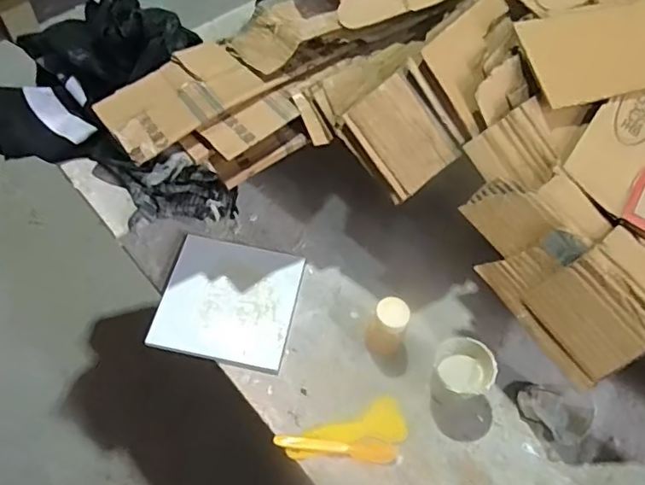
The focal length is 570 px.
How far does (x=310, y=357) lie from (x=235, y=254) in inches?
6.24

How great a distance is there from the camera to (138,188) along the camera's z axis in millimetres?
751

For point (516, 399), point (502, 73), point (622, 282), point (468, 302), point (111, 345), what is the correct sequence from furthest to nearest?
point (111, 345) → point (468, 302) → point (516, 399) → point (502, 73) → point (622, 282)

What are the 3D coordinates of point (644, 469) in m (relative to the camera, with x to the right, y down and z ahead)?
(0.341, 0.240, 0.605)

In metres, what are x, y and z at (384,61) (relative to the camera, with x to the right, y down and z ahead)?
(0.066, -0.191, 0.606)

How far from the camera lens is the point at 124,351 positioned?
4.612 feet

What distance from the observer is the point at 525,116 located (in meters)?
0.566

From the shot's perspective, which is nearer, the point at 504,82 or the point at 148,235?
the point at 504,82

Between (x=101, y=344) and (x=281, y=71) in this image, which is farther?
(x=101, y=344)

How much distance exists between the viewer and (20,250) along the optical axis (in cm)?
163.2

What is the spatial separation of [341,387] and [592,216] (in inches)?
12.27

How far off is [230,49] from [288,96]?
0.296 ft

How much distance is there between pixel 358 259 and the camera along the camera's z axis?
0.723 metres

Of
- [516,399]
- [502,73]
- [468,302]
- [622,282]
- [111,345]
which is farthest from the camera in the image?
[111,345]

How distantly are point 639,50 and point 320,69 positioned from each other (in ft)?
1.105

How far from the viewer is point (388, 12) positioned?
1.979 ft

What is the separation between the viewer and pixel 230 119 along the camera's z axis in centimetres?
58.3

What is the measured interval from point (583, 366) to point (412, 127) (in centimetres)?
28.1

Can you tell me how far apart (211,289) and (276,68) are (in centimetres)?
26.1

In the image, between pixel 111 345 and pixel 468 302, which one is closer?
pixel 468 302

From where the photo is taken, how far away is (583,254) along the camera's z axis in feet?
1.723

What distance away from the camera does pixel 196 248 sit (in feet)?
2.312

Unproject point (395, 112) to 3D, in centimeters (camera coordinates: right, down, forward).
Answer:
(7.3, -13.0, 57.2)
